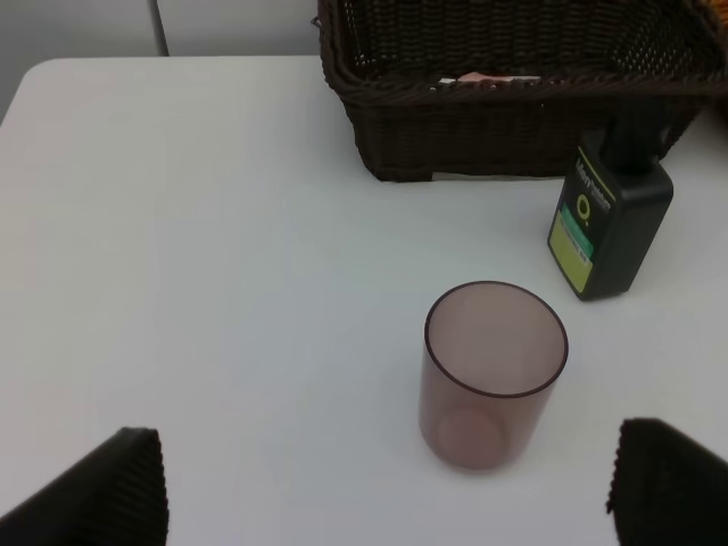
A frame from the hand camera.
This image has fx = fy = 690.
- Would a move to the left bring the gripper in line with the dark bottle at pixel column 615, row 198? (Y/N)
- N
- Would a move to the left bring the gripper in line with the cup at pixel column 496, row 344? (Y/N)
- N
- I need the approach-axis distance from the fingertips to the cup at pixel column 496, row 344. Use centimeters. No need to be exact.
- 23 centimeters
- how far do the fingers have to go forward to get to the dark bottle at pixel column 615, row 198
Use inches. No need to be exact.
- 11 inches
